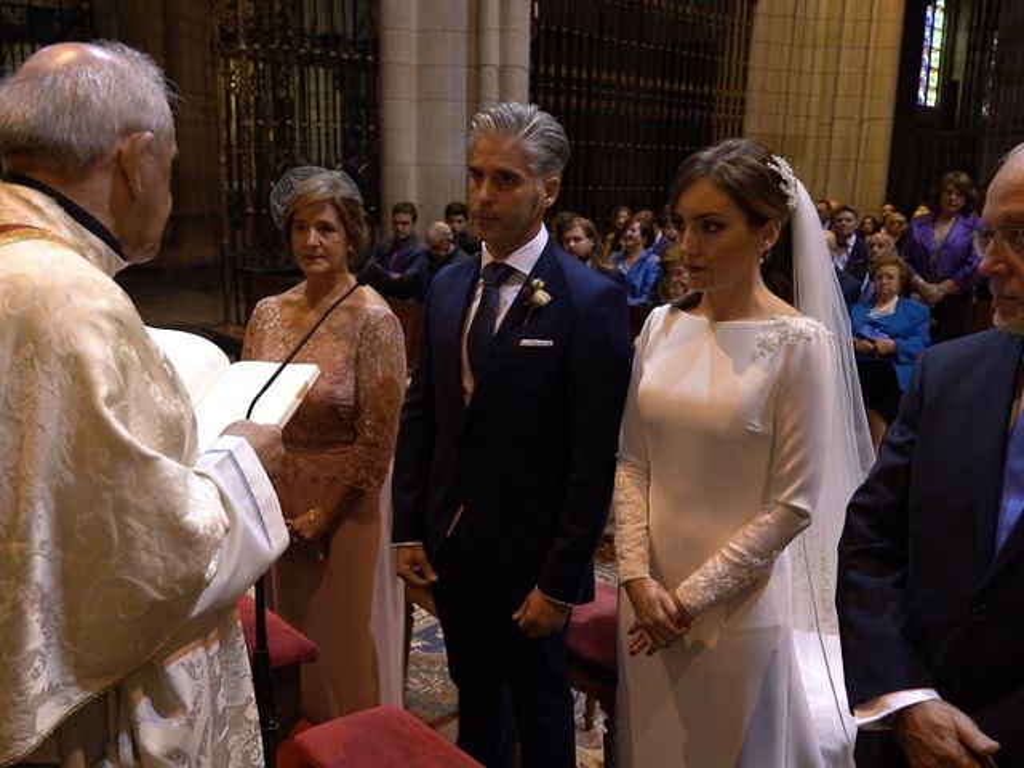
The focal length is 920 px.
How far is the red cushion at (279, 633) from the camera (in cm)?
236.7
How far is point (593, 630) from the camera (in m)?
2.436
